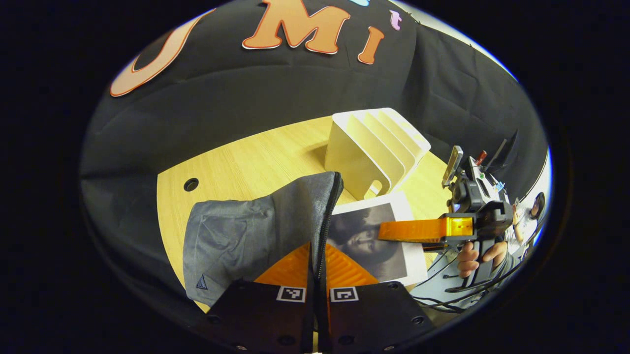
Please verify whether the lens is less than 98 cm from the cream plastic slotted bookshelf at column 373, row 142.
yes
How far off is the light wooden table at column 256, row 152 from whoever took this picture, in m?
In camera coordinates, the light wooden table at column 256, row 152 has a depth of 0.511 m.
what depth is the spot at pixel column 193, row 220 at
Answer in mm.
The range from the camera to the spot at pixel column 193, row 220 is 274 mm.
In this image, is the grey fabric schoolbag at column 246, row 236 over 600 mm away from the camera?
no
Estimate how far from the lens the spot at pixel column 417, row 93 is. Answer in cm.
In this image, the depth of the spot at pixel column 417, row 93 is roughly 77.3 cm.
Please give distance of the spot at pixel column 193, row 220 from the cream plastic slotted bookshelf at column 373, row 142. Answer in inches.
The straight-line distance between the spot at pixel column 193, row 220 and the cream plastic slotted bookshelf at column 373, row 142 is 20.1 in.
